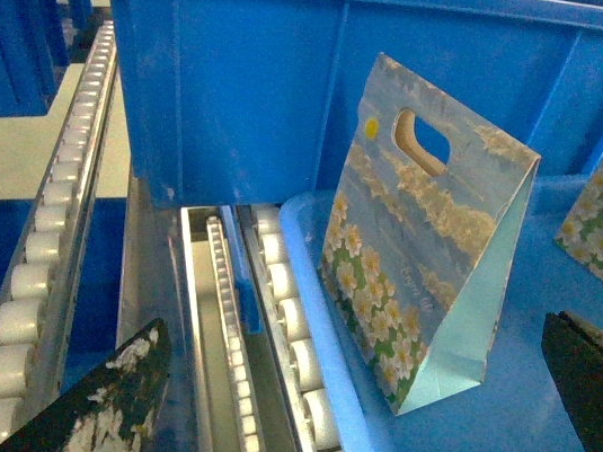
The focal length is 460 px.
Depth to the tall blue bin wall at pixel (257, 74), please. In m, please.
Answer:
0.293
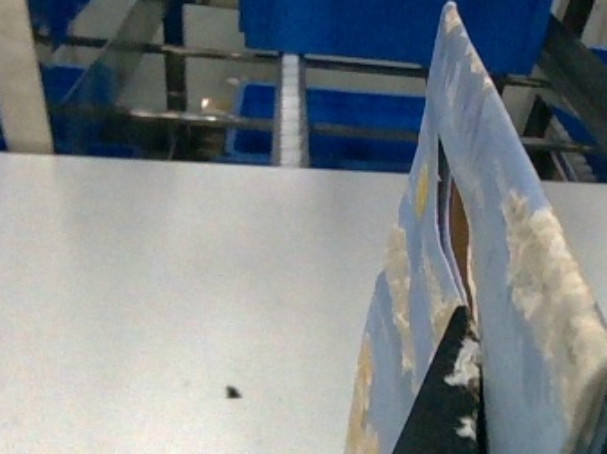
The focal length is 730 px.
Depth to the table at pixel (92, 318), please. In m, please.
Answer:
0.544
